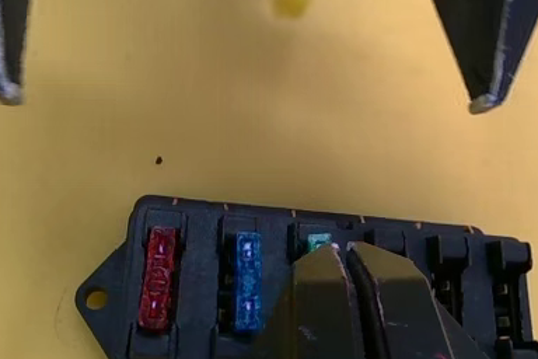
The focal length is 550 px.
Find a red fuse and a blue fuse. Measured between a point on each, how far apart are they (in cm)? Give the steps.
Red fuse: at (163, 237), depth: about 10.6 cm
Blue fuse: at (247, 260), depth: about 10.8 cm
Gap in the image plane: about 1.7 cm
Depth gap = 10.8 - 10.6 = 0.2 cm
Total distance = sqrt(gap in the image plane^2 + depth gap^2) = sqrt(1.7^2 + 0.2^2) = 1.7 cm
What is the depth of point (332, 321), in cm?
7.0
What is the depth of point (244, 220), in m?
0.114
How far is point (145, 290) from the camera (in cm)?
10.2
